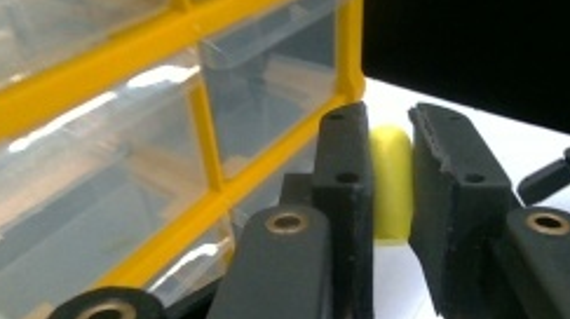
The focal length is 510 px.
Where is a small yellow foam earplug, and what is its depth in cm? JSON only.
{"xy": [392, 186], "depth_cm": 11.0}
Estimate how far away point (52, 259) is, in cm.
19.4
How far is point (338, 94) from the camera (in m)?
0.345
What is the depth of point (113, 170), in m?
0.206
